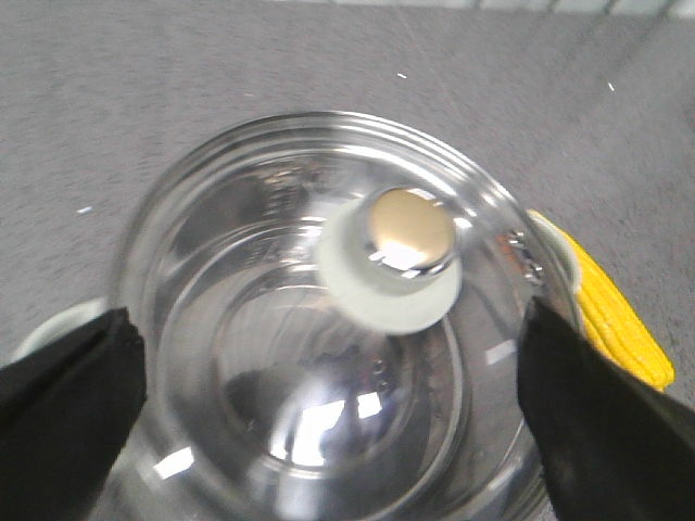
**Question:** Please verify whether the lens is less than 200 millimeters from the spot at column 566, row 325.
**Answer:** yes

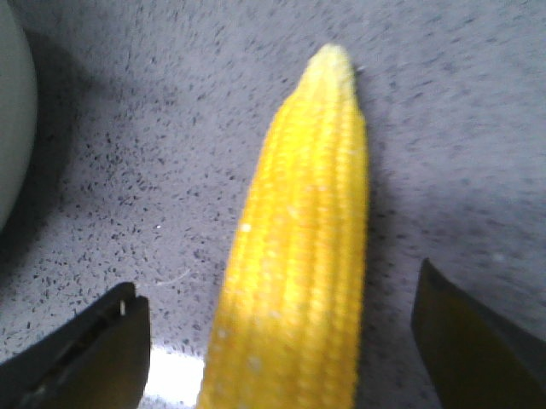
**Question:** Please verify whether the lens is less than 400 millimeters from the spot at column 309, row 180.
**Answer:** yes

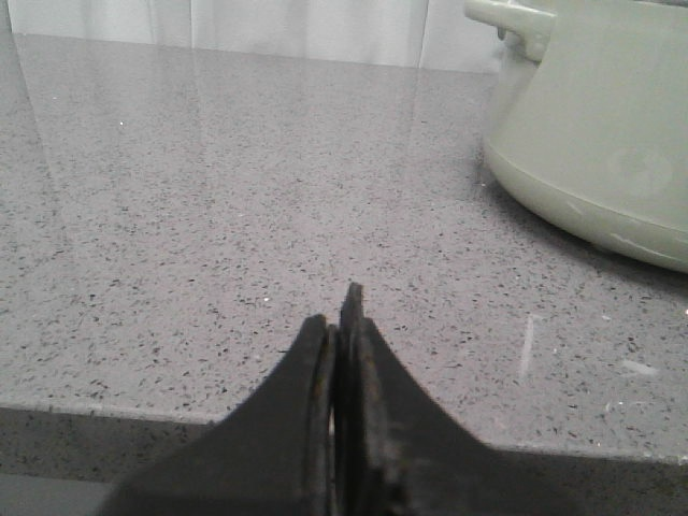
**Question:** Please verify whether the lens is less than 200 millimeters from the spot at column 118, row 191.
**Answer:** no

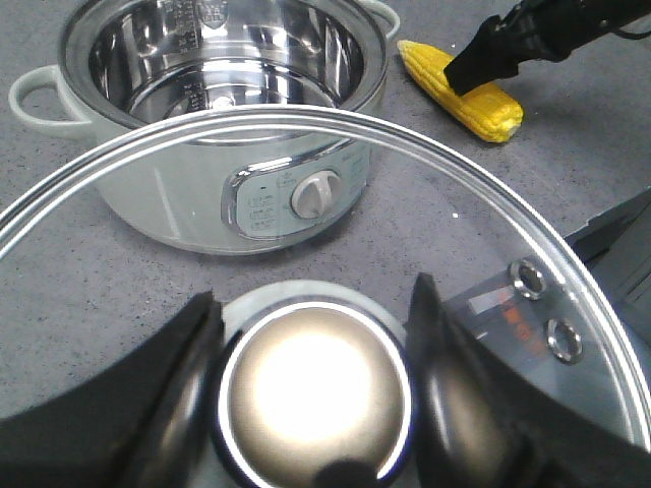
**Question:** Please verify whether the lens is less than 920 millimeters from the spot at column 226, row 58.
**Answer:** yes

